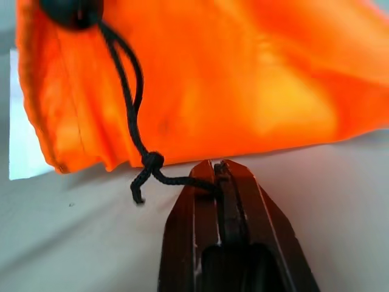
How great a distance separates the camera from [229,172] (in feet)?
0.25

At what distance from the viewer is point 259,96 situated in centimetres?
12.0

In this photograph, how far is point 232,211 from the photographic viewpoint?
0.06m

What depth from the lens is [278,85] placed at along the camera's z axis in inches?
4.70

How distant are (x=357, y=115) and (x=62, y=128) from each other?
0.426 feet

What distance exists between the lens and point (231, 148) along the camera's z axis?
4.39 inches

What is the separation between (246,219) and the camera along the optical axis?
0.198ft

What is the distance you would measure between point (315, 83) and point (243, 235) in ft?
0.30

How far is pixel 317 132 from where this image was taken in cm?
11.5

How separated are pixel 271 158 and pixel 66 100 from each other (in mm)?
94

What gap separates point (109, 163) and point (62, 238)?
0.115ft

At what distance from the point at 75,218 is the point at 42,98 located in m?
0.05

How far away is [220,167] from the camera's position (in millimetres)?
83

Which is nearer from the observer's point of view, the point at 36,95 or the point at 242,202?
the point at 242,202

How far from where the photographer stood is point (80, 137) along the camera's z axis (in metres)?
0.10

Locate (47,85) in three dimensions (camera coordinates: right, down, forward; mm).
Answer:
(-58, -24, 95)

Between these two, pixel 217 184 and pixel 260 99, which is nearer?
pixel 217 184

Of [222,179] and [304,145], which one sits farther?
[304,145]

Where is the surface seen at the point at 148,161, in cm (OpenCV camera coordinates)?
(-1.5, 0.5, 8.1)

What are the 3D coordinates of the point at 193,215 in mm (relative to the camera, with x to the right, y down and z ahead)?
(1, 18, 63)
